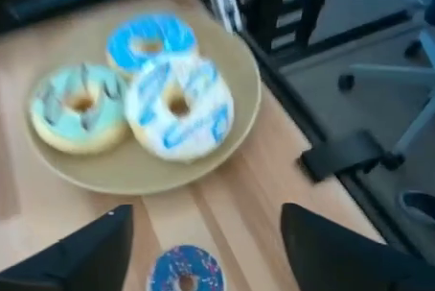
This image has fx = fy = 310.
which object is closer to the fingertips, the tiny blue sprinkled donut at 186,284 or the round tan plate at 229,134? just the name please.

the tiny blue sprinkled donut

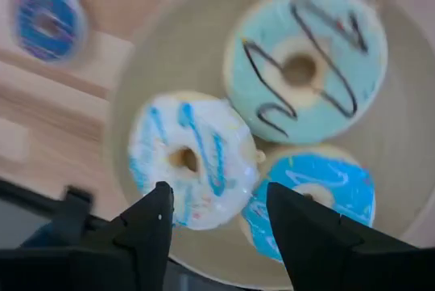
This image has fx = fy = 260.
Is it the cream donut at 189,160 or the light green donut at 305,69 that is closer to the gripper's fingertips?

the cream donut

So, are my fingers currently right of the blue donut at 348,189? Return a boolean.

false

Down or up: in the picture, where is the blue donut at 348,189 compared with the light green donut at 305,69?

down

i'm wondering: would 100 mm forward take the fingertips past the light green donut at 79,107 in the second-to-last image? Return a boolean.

false

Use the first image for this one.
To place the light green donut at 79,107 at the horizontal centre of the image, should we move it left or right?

right

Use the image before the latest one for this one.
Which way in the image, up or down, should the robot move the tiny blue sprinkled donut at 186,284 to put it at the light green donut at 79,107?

up

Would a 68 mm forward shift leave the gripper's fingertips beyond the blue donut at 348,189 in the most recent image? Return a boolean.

true

